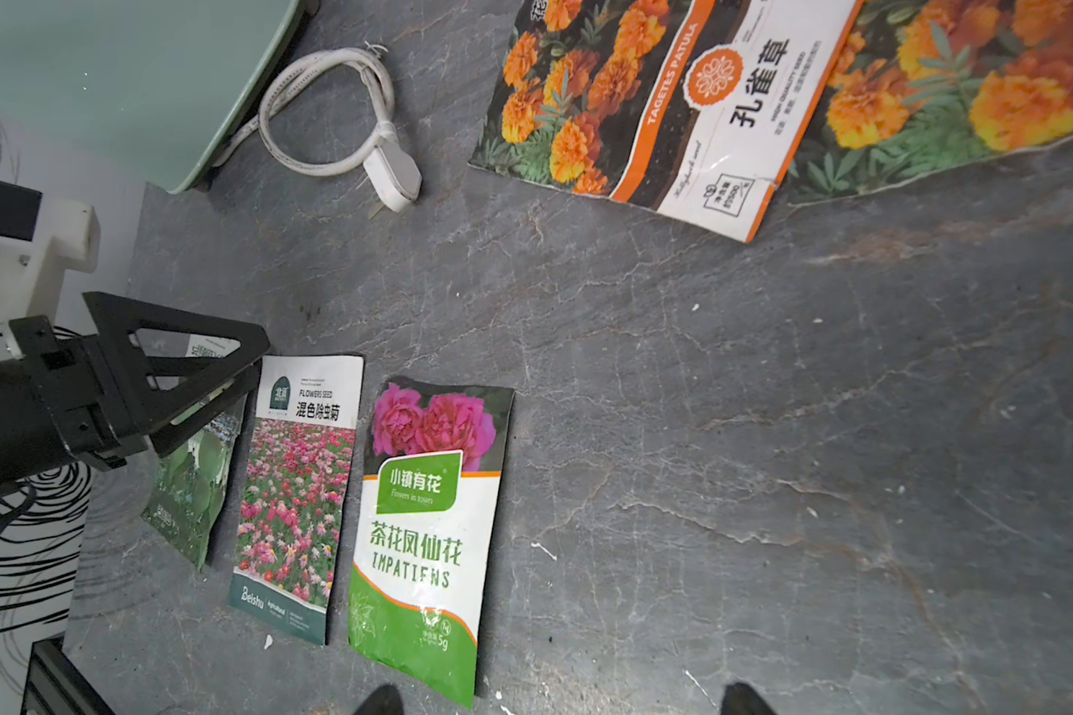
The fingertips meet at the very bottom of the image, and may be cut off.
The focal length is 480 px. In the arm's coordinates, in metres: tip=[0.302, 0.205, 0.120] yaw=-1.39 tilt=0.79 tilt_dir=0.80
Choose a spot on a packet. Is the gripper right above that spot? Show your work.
Packet: pixel (432, 466)
Going straight down, the gripper lands at: (709, 611)
Offset right in the picture ≈ -0.144 m
Offset up in the picture ≈ 0.057 m
Picture right, in the arm's axes = (cos(yaw), sin(yaw)) = (cos(-1.39), sin(-1.39)) = (0.180, -0.984)
Picture up, in the arm's axes = (-sin(yaw), cos(yaw)) = (0.984, 0.180)
Move = offset right × picture right + offset up × picture up = -0.144 × (0.180, -0.984) + 0.057 × (0.984, 0.180) = (0.030, 0.152) m
Goal = tip + move = (0.302, 0.205) + (0.030, 0.152) = (0.332, 0.357) m
Distance to move = √(0.030² + 0.152²) = 0.155 m
Lined up (within 0.02 m)? 0.155 ≥ 0.02, so no
